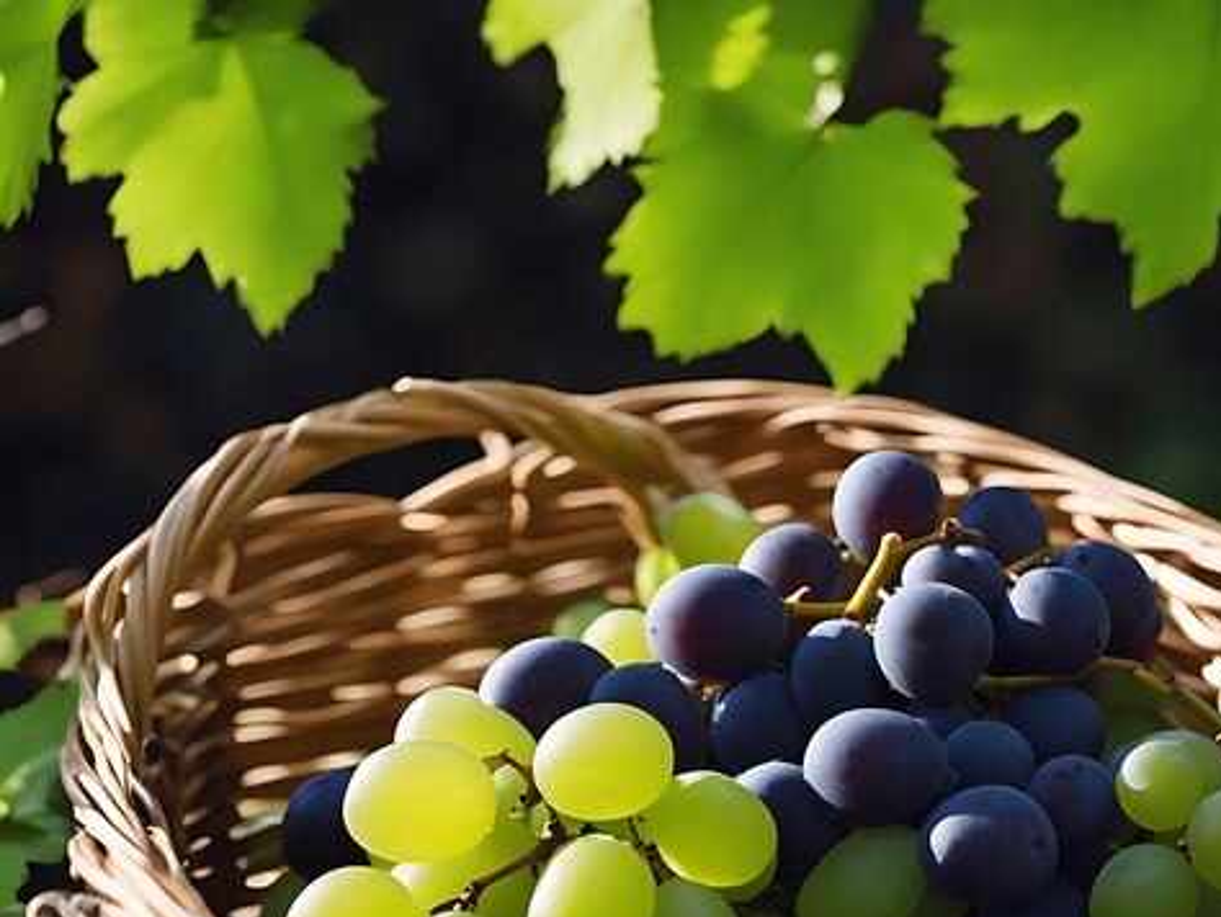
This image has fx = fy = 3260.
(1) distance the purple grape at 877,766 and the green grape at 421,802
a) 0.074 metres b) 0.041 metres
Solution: a
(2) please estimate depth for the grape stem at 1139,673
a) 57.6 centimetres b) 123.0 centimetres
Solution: a
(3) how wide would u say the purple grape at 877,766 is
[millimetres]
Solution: 19 millimetres
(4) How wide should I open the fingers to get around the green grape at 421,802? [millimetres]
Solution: 18 millimetres
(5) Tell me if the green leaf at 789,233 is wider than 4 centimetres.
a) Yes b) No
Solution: a
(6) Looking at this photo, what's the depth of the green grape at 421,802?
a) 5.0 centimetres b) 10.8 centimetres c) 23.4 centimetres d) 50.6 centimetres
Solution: d
